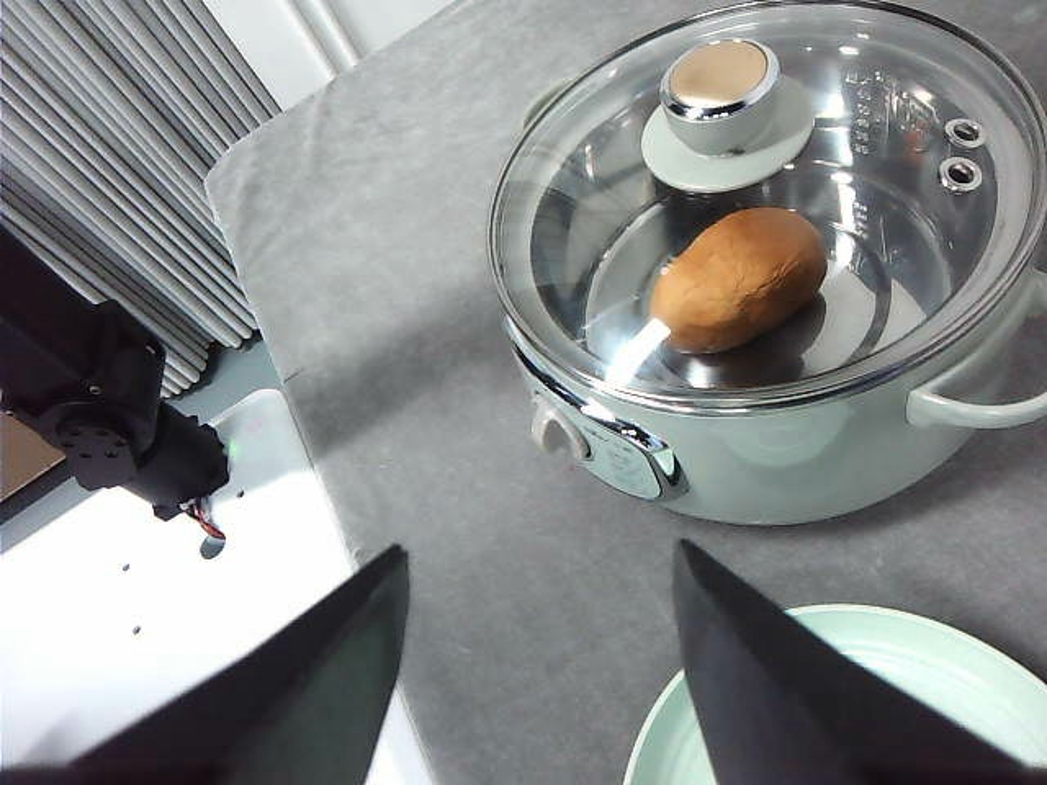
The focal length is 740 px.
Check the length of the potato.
87 mm.

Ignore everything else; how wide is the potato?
61 mm.

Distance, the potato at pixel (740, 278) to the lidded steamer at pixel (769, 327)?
42 mm.

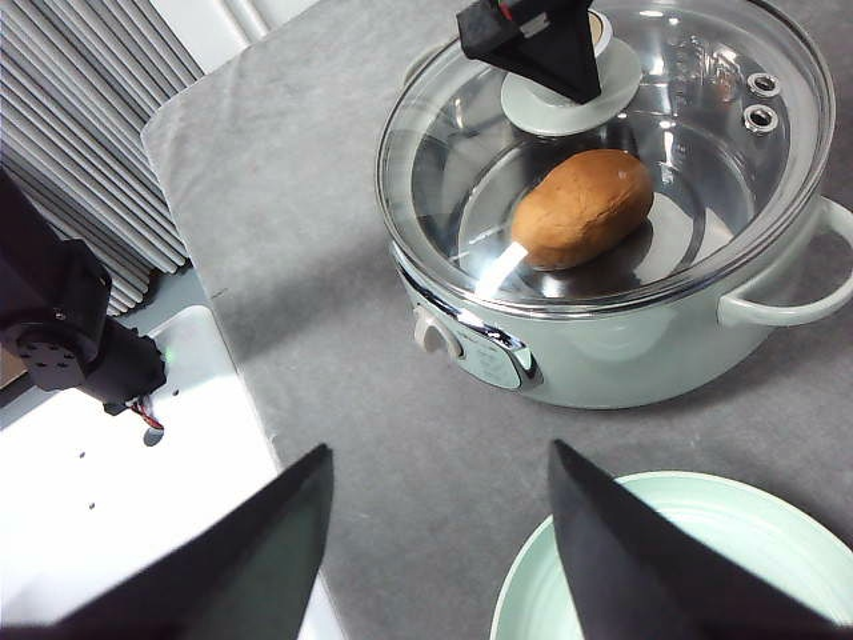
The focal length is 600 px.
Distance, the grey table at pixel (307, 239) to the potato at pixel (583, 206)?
286 mm.

